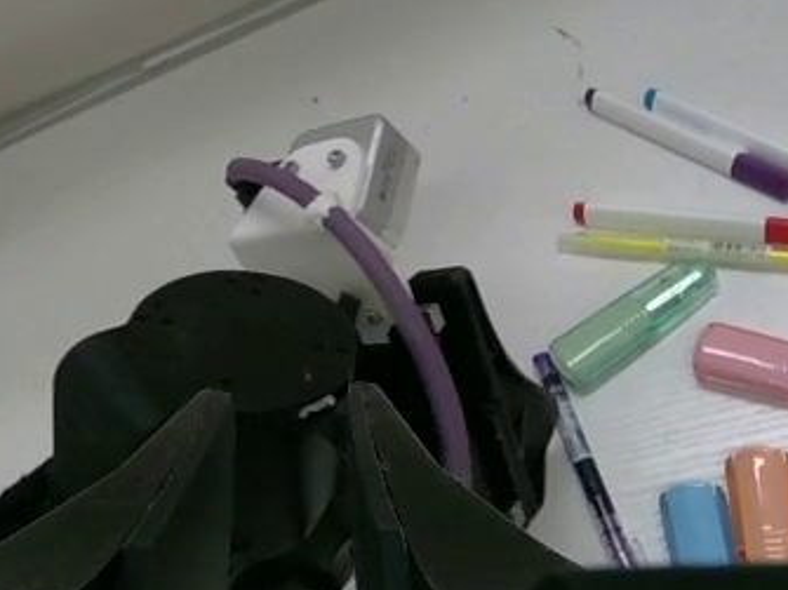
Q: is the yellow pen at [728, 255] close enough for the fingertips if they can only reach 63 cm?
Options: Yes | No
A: Yes
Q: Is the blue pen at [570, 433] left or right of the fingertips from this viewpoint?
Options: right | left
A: right
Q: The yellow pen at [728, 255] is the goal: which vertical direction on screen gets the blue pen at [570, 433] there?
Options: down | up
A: up
